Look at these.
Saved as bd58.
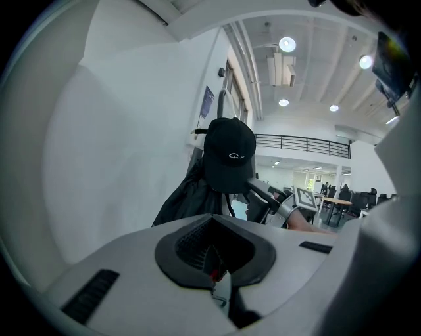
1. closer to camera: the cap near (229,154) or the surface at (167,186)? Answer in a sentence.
That would be the cap near (229,154).
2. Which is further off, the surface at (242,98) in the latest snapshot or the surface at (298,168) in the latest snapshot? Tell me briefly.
Looks like the surface at (298,168) in the latest snapshot.
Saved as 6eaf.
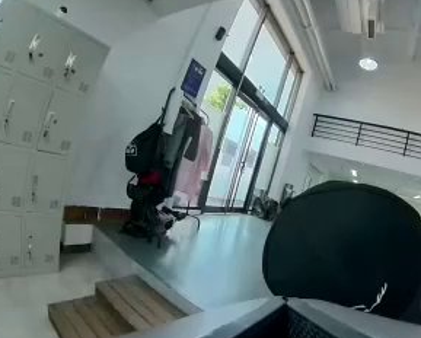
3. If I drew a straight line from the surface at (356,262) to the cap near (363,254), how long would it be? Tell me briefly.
Around 1.0 cm.
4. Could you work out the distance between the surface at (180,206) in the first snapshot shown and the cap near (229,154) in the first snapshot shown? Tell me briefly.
Roughly 20.9 cm.
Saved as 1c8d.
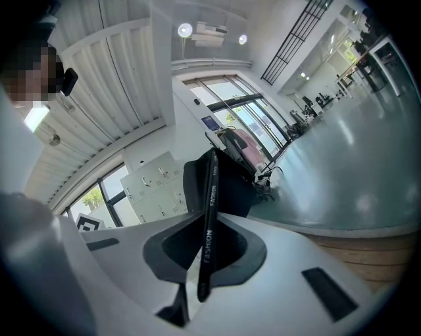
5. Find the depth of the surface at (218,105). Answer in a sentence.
I'd estimate 306.9 cm.
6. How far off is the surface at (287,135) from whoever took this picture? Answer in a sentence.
It's roughly 352.7 cm from the lens.
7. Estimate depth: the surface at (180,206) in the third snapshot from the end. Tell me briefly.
Somewhere near 26.6 cm.
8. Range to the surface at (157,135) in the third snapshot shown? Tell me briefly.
204.2 cm, roughly.
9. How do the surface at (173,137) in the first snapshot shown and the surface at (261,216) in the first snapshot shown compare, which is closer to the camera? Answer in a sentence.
The surface at (261,216) in the first snapshot shown is nearer the lens.
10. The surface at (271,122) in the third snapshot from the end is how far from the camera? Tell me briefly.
Roughly 518.9 cm.
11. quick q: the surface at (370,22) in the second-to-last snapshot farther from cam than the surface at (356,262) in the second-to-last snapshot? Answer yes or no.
yes
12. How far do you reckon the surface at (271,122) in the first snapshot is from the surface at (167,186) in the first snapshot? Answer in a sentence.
They're about 664.1 cm apart.
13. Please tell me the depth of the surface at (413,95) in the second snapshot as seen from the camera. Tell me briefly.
478.9 cm from the camera.
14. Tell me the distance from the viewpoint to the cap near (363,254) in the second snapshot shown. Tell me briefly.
Roughly 14.2 cm.
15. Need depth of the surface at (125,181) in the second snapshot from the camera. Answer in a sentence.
The surface at (125,181) in the second snapshot sits about 264.9 cm away.
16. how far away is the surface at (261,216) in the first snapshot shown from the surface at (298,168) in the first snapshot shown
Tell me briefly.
roughly 808.0 cm
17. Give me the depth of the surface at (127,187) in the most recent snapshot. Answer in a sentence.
Its depth is about 120.7 cm.
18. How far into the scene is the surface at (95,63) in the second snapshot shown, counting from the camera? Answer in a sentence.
That's 169.7 cm.
